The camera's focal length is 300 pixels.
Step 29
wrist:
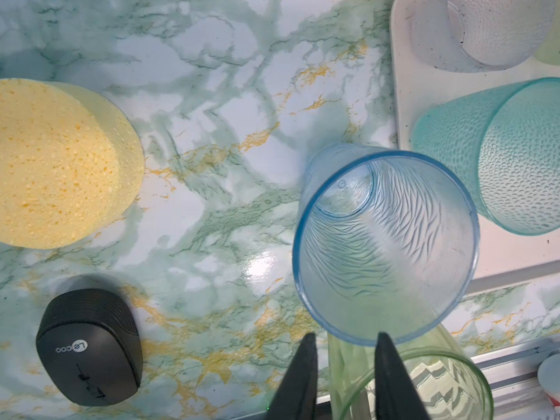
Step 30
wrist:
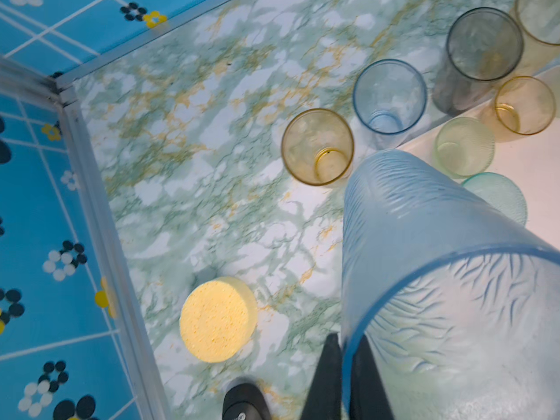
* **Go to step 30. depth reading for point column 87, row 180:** 60.6 cm
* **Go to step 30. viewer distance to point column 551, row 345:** 8.9 cm
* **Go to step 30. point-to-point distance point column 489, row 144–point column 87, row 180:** 65.4 cm
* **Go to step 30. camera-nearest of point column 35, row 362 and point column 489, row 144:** point column 489, row 144
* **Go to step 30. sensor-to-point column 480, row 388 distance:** 10.5 cm
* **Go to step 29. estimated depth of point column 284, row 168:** 25.3 cm
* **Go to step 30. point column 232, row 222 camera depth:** 50.1 cm
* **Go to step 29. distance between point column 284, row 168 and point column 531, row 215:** 17.8 cm
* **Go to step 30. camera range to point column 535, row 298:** 9.4 cm
